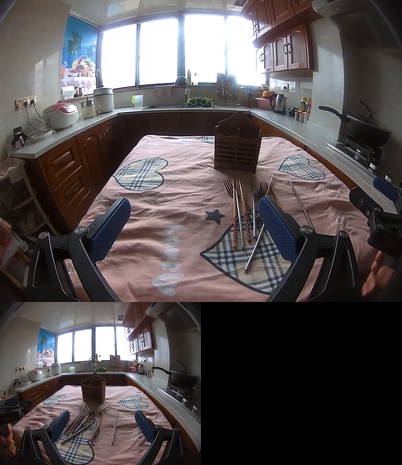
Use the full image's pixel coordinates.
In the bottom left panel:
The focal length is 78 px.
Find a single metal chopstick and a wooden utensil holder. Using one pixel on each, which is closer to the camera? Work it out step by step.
Single metal chopstick: pixel (115, 425), depth ≈ 28.7 cm
Wooden utensil holder: pixel (93, 388), depth ≈ 47.4 cm
Compare the depths: 28.7 < 47.4
Closer to the camera: single metal chopstick
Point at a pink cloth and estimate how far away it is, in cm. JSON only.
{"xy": [113, 452], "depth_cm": 17.2}
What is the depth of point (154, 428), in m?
0.061
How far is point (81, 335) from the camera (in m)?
2.013
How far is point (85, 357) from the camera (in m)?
2.222
